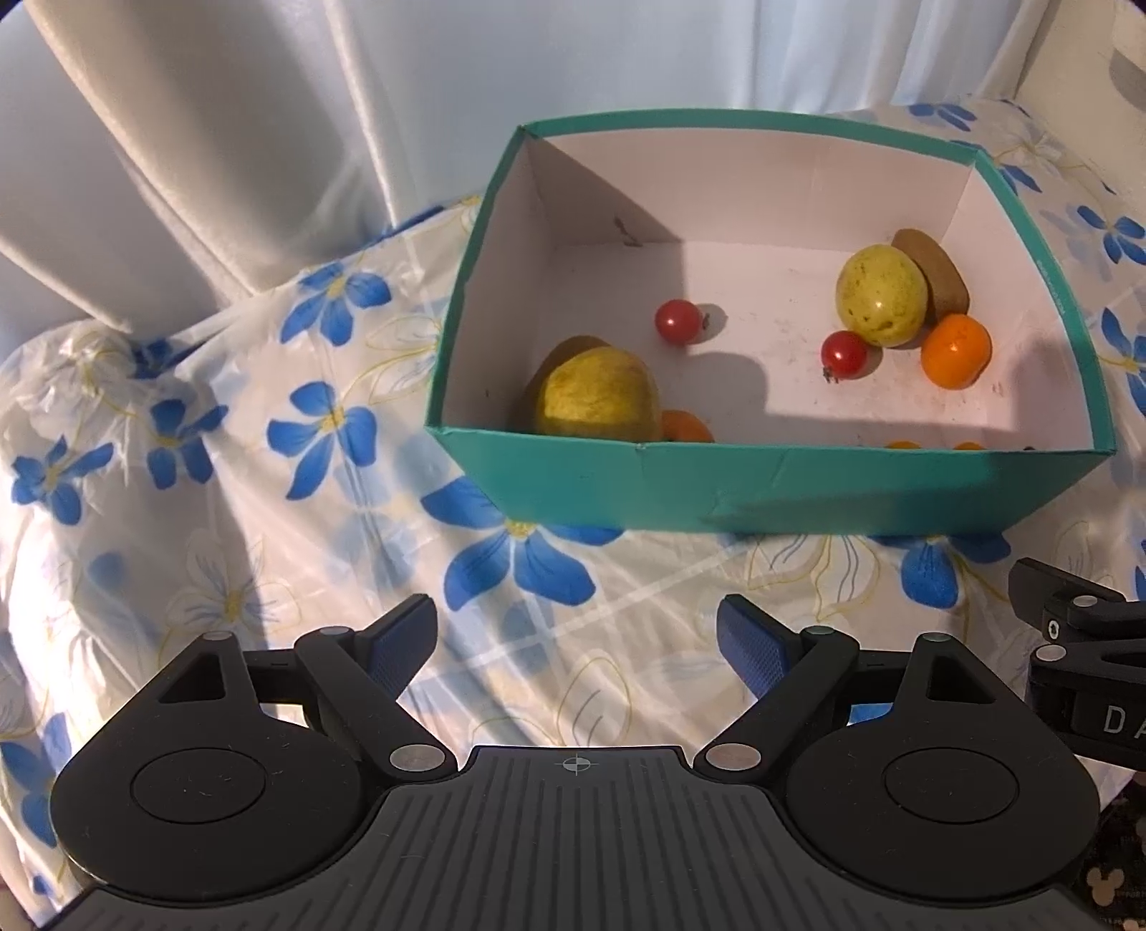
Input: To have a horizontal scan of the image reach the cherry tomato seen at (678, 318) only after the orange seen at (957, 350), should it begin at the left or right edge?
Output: right
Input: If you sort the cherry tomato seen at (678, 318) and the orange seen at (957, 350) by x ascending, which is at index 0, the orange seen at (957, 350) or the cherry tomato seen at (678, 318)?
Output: the cherry tomato
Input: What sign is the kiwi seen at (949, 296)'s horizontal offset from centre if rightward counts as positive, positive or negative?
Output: positive
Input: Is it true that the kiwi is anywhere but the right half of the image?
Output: no
